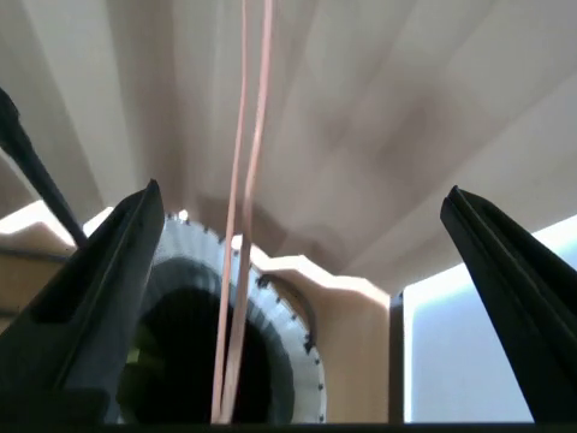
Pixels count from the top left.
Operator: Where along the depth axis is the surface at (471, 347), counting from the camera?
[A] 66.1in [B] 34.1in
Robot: [B] 34.1in
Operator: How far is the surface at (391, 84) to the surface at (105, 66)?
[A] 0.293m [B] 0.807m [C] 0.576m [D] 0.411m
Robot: [D] 0.411m
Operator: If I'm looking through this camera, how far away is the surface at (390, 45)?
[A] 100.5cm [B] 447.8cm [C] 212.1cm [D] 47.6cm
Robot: [D] 47.6cm
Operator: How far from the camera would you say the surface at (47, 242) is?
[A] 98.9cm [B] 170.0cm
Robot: [A] 98.9cm
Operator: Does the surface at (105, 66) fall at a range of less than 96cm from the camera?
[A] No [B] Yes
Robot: [B] Yes
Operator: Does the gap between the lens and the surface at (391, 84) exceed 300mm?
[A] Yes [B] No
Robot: [A] Yes
